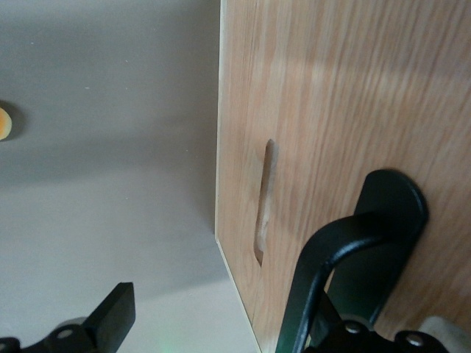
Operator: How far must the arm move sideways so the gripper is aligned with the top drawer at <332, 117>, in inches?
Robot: 2.4 in right
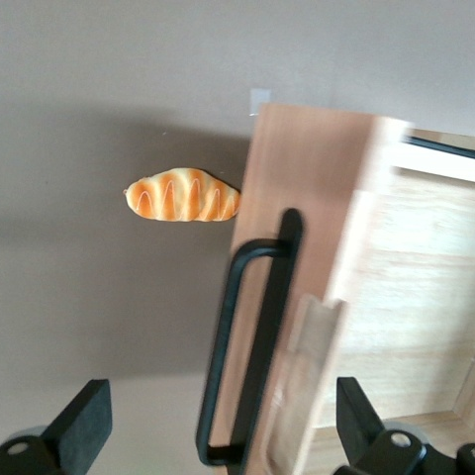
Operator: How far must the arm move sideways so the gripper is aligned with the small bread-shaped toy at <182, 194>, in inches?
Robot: 2.4 in left
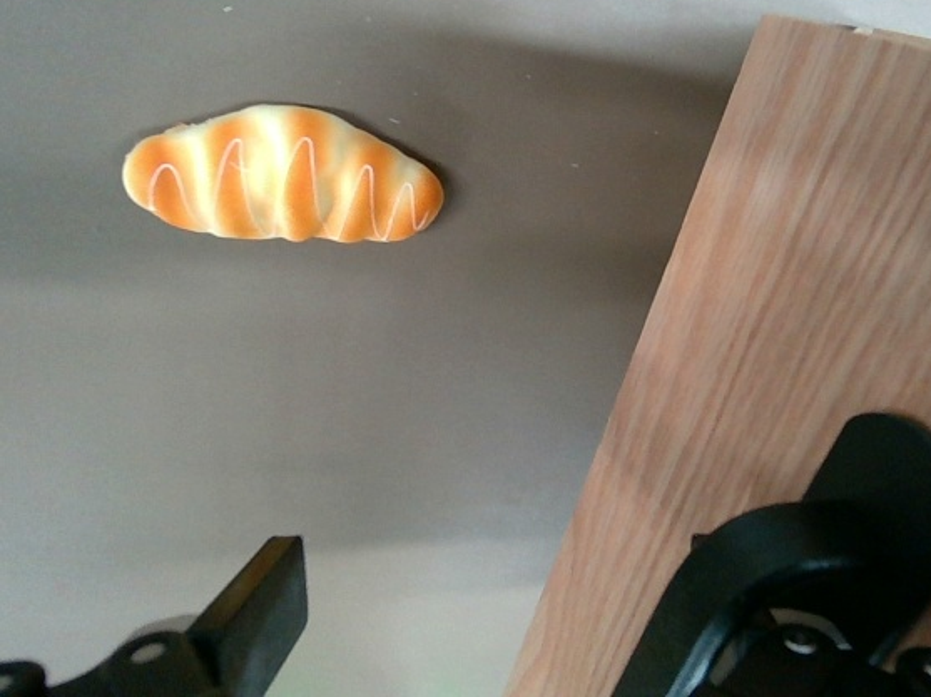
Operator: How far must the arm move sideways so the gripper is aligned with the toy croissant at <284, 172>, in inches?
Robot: 3.8 in left
